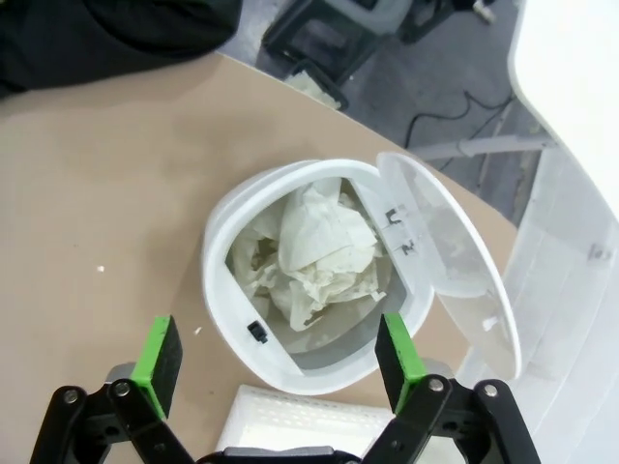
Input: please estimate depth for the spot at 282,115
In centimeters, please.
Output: 29.9cm
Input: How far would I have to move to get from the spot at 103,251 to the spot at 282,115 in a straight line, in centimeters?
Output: 20.0cm
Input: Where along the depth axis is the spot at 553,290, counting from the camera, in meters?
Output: 1.184m
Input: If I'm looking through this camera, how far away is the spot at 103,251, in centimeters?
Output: 27.2cm
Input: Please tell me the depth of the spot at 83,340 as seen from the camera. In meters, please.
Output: 0.277m
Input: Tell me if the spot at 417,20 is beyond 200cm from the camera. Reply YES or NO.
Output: NO
